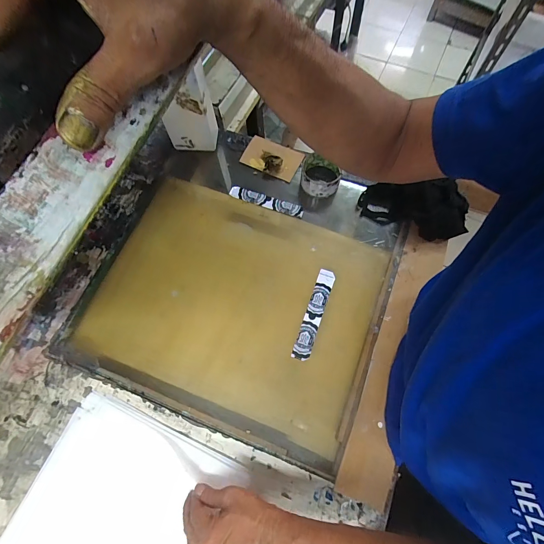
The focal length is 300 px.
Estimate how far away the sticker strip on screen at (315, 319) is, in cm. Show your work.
Endpoints: (328, 270), (298, 360)
Real span ≈ 17.4 cm
Apparent span = sqrt((328 - 298)^2 + (360 - 270)^2) = 95 px
Depth = focal length * real span / apparent span = 300 * 17.4 / 95 = 54.9 cm
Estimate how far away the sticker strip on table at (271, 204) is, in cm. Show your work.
Endpoints: (230, 190), (303, 213)
Real span ≈ 15.9 cm
Apparent span = sqrt((303 - 230)^2 + (213 - 190)^2) = 77 px
Depth = focal length * real span / apparent span = 300 * 15.9 / 77 = 61.9 cm
